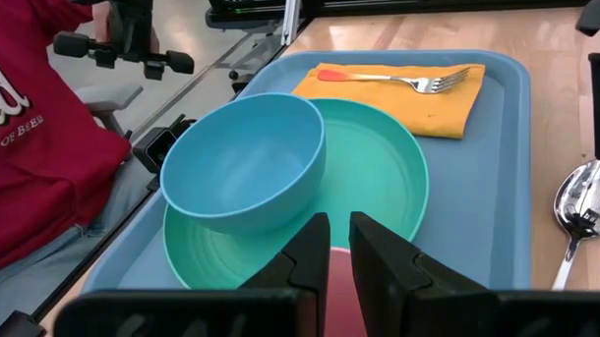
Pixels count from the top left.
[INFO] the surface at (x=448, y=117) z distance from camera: 13.3 inches
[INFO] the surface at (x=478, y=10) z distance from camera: 19.7 inches
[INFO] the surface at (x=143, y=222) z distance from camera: 13.2 inches
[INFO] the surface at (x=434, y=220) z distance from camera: 10.8 inches
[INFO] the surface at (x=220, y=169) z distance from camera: 13.0 inches
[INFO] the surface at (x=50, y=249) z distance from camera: 23.7 inches
